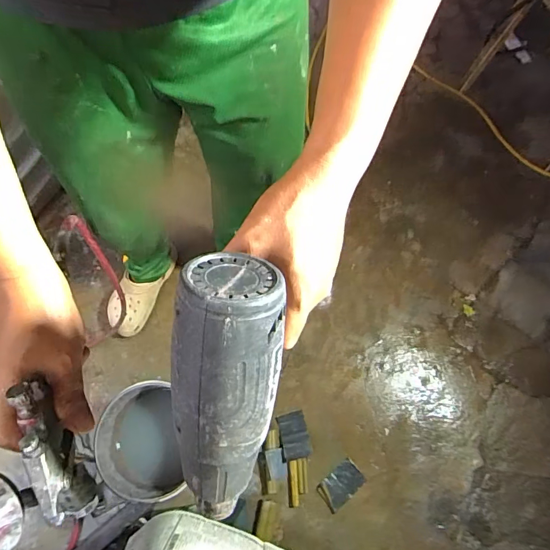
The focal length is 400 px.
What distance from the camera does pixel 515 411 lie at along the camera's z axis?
105.7 centimetres

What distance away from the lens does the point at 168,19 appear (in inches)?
15.84

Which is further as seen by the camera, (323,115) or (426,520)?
(426,520)

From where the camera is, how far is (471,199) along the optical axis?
1.283 metres

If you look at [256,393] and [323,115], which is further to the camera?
[323,115]

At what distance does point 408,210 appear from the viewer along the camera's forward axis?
4.224ft

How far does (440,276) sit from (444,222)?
0.622 feet

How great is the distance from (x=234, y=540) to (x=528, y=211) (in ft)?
4.267

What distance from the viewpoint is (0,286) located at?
30.8 centimetres

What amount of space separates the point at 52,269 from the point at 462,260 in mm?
1165

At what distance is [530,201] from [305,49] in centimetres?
118.1

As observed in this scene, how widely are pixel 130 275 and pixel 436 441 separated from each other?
90.7 centimetres

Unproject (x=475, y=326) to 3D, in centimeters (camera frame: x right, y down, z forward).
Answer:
(55.8, 14.3, 111.7)

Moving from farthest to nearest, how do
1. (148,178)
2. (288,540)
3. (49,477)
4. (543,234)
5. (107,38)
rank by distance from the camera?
(543,234), (288,540), (148,178), (107,38), (49,477)

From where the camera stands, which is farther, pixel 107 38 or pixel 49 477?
pixel 107 38

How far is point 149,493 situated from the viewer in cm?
82.1

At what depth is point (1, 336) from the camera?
30.3cm

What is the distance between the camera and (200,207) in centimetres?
130.5

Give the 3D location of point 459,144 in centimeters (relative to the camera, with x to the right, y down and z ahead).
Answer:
(63.3, -44.7, 137.8)

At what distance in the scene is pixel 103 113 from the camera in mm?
503

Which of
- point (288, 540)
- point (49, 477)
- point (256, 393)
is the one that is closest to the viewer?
point (256, 393)

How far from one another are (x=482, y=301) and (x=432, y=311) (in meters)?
0.161

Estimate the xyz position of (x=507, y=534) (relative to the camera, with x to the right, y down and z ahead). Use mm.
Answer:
(555, 620, 962)
